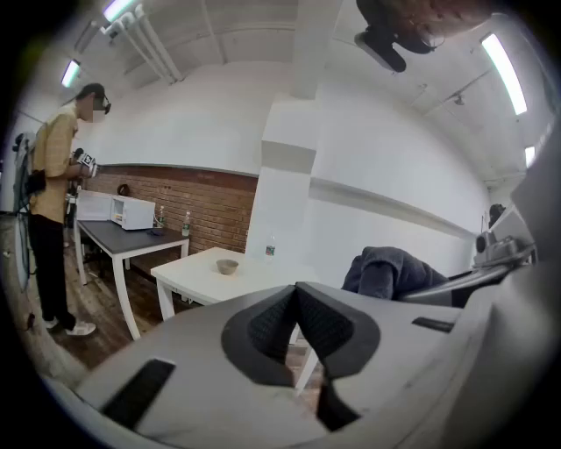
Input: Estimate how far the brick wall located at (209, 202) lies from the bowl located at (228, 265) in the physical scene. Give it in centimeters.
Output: Roughly 78.1 centimeters in a straight line.
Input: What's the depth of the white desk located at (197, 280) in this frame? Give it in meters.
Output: I'd say 0.465 meters.
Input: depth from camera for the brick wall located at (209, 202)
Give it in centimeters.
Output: About 114.4 centimeters from the camera.
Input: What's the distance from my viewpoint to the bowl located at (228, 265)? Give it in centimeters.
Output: Somewhere near 64.2 centimeters.
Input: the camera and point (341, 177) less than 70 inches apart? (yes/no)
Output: yes
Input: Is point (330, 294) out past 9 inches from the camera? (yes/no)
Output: no
